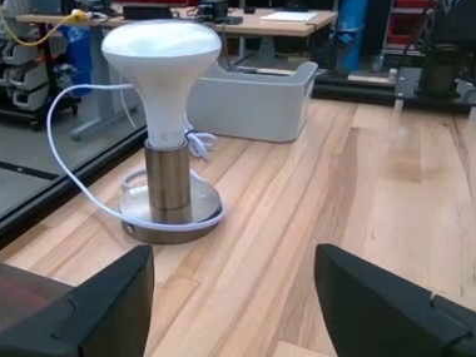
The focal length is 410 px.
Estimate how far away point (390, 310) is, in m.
0.072
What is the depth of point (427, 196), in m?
0.427
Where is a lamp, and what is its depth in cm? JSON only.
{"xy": [160, 53], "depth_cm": 29.2}
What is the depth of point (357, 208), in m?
0.410
